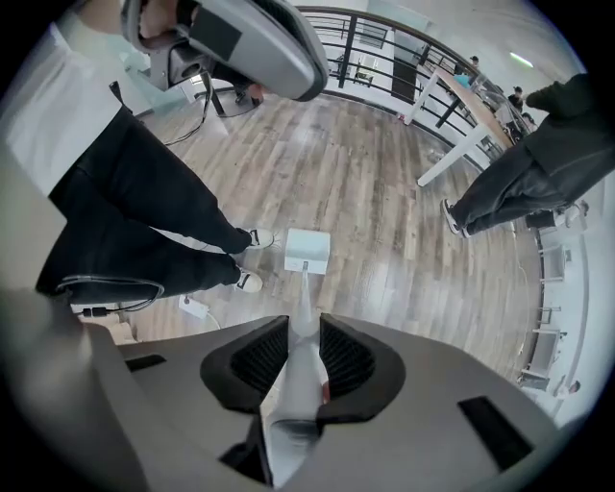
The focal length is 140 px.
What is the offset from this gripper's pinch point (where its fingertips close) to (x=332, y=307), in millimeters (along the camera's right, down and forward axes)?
(171, 333, 696)

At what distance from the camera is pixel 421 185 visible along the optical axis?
0.995 metres

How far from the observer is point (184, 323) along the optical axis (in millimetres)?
730

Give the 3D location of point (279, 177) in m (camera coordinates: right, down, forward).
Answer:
(-0.182, -0.459, 0.954)

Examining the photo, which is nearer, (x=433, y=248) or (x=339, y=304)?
(x=339, y=304)

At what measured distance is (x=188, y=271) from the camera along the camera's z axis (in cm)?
37.3

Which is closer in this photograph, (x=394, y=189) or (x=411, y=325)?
(x=411, y=325)

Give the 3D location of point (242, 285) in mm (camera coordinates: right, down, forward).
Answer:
(-347, 240, 749)

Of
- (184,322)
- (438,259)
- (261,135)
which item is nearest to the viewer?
(184,322)

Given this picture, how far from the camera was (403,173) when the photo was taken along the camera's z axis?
101.9 cm

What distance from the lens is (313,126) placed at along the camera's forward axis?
3.539ft

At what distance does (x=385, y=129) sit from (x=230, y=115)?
1.600 meters

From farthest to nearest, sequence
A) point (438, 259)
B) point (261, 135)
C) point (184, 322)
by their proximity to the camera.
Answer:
1. point (261, 135)
2. point (438, 259)
3. point (184, 322)

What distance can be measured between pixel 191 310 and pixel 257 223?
0.715 m

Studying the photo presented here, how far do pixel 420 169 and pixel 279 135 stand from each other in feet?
4.283

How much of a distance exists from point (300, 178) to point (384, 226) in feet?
2.204

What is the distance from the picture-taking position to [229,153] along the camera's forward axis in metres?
0.994

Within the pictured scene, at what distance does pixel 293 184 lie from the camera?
94.7 centimetres

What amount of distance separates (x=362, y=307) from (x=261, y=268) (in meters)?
0.656

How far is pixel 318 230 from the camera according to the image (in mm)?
890

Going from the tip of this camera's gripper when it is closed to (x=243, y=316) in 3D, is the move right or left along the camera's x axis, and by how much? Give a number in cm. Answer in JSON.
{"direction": "left", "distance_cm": 36.1}

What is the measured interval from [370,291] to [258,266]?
2.294ft

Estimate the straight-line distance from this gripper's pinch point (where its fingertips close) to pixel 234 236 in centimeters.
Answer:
63.3

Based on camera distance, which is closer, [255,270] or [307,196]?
[255,270]

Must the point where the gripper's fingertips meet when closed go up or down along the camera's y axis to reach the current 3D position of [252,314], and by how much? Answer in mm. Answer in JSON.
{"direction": "down", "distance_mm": 374}

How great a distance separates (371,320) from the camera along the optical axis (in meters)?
0.791

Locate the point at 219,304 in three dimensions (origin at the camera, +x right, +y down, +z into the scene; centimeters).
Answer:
(-52.9, 38.1, 78.0)
